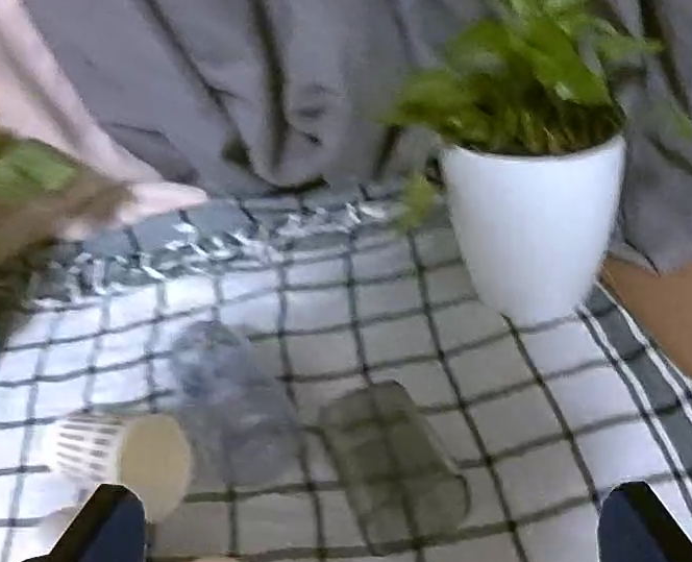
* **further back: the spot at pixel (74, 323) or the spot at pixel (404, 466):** the spot at pixel (74, 323)
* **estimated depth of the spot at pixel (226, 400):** 403 millimeters
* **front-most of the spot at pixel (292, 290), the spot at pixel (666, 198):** the spot at pixel (666, 198)
